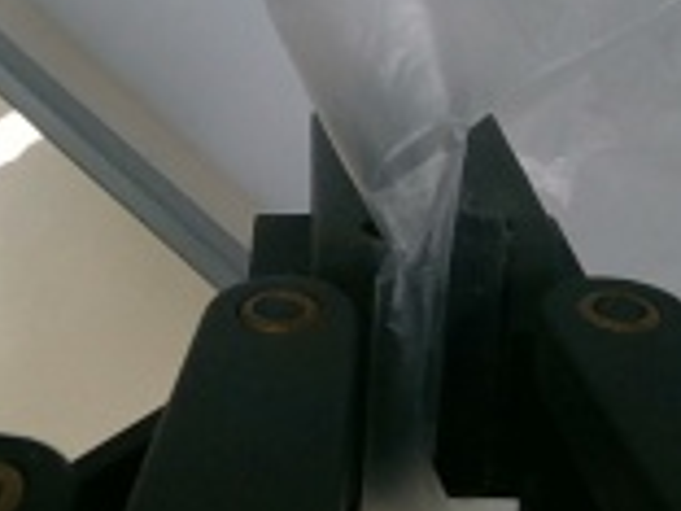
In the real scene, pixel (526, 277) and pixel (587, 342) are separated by 1.4 cm, point to point.
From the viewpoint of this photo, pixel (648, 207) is 21.5 cm away.
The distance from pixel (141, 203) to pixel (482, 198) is 7.5 cm.
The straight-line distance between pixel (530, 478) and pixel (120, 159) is 9.6 cm.
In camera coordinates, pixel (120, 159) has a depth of 15.5 cm.
